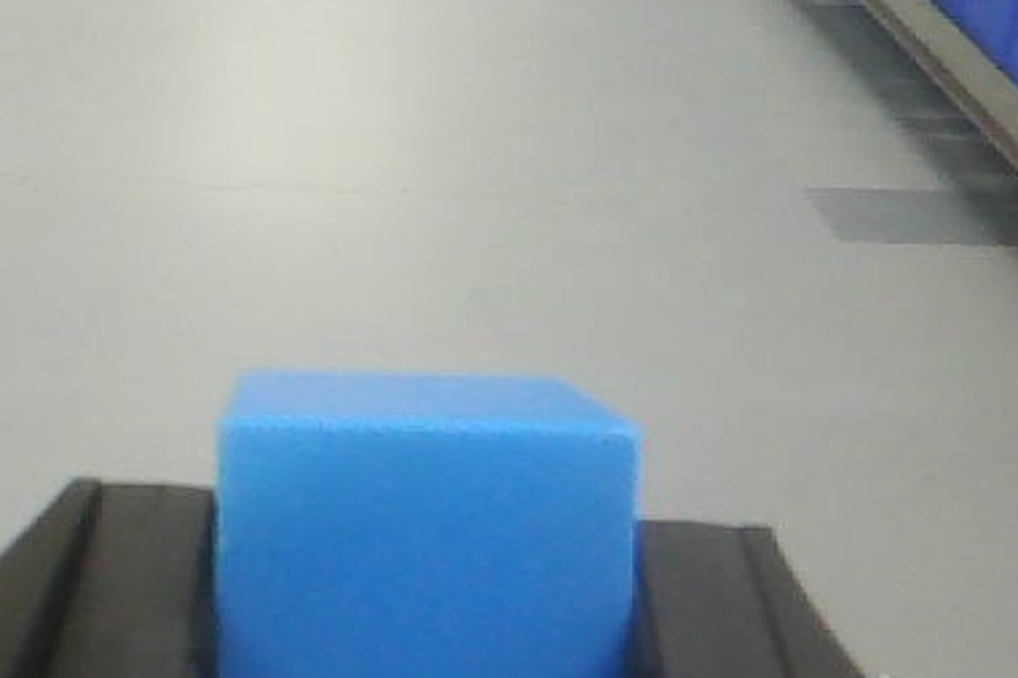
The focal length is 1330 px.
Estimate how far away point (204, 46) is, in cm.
203.9
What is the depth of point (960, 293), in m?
1.831
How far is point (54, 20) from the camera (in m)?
2.031
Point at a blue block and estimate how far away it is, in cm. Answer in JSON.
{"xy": [427, 553], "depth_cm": 11.2}
